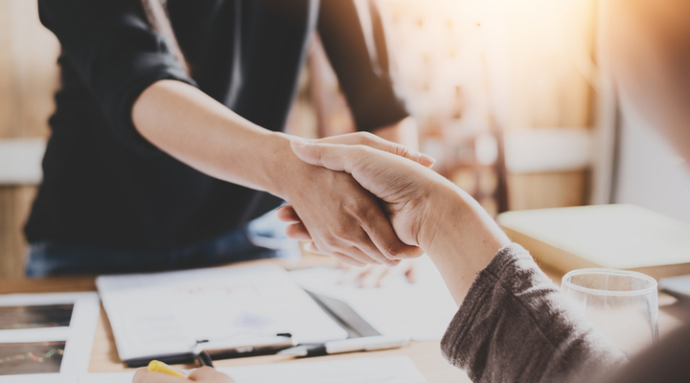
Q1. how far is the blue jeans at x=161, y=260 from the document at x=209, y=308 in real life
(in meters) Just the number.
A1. 0.203

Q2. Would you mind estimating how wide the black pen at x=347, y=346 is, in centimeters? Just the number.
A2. 1.1

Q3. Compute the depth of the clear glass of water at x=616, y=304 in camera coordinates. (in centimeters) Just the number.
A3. 52.3

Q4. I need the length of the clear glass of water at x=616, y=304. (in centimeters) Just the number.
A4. 8.2

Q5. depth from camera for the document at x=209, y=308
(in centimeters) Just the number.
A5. 68.9

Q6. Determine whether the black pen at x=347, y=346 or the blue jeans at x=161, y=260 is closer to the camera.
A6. black pen

